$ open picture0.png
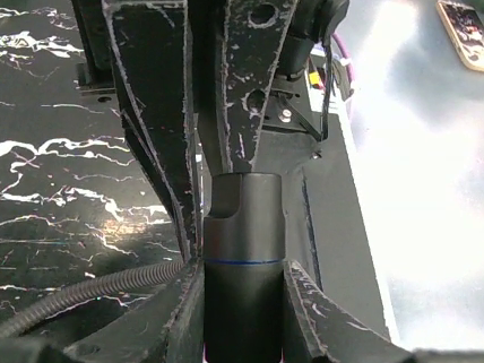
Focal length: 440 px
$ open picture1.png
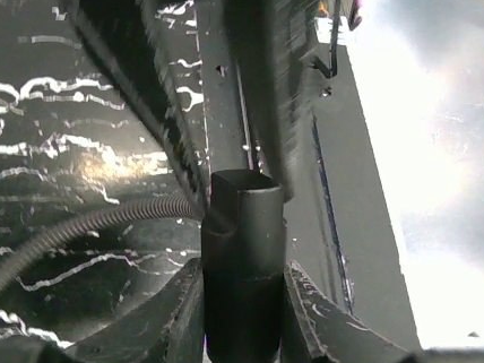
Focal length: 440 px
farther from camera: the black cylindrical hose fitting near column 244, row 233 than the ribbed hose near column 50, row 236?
no
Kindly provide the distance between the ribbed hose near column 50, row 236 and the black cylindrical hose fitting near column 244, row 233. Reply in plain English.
From the ribbed hose near column 50, row 236 to the black cylindrical hose fitting near column 244, row 233 it is 228 millimetres.
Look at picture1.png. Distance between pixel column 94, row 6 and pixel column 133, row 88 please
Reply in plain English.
The real-world distance between pixel column 94, row 6 and pixel column 133, row 88 is approximately 23 millimetres.
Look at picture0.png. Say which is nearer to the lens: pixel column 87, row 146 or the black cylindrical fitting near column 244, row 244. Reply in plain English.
Of pixel column 87, row 146 and the black cylindrical fitting near column 244, row 244, the lower depth value goes to the black cylindrical fitting near column 244, row 244.
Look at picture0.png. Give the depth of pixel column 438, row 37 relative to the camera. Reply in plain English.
Measured from the camera, pixel column 438, row 37 is 677 millimetres away.
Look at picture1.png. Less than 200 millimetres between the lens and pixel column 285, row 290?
yes
